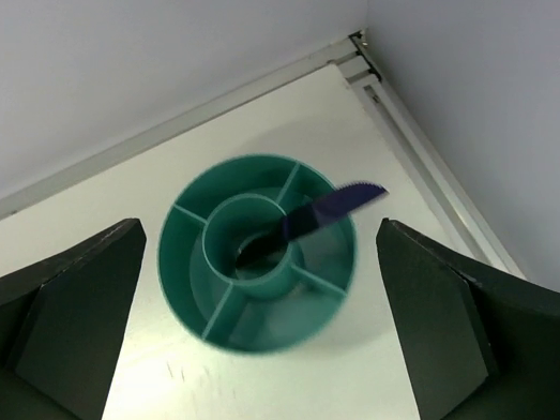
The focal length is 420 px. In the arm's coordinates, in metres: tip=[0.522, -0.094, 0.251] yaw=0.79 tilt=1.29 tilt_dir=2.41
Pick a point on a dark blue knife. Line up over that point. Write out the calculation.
Dark blue knife: pixel (331, 209)
Spot straight below the gripper: (303, 303)
Offset right in the picture: about 0.027 m
Offset up in the picture: about 0.031 m
Picture right, in the arm's axes = (cos(yaw), sin(yaw)) = (cos(0.79), sin(0.79)) = (0.704, 0.710)
Picture up, in the arm's axes = (-sin(yaw), cos(yaw)) = (-0.710, 0.704)
Move = offset right * picture right + offset up * picture up = 0.027 * (0.704, 0.710) + 0.031 * (-0.710, 0.704) = (-0.003, 0.041) m
Target = tip + move = (0.522, -0.094) + (-0.003, 0.041) = (0.519, -0.053) m
Length of the move = sqrt((-0.003)^2 + 0.041^2) = 0.041 m
Lined up before the move (within 0.02 m)? 0.041 >= 0.02, so no
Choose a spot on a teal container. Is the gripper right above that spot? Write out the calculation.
Teal container: pixel (228, 312)
Spot straight below the gripper: (303, 303)
Offset right in the picture: about -0.054 m
Offset up in the picture: about -0.008 m
Picture right, in the arm's axes = (cos(yaw), sin(yaw)) = (cos(0.79), sin(0.79)) = (0.704, 0.710)
Picture up, in the arm's axes = (-sin(yaw), cos(yaw)) = (-0.710, 0.704)
Move = offset right * picture right + offset up * picture up = -0.054 * (0.704, 0.710) + (-0.008) * (-0.710, 0.704) = (-0.032, -0.044) m
Target = tip + move = (0.522, -0.094) + (-0.032, -0.044) = (0.490, -0.138) m
Length of the move = sqrt((-0.032)^2 + (-0.044)^2) = 0.054 m
Lined up (within 0.02 m)? 0.054 >= 0.02, so no
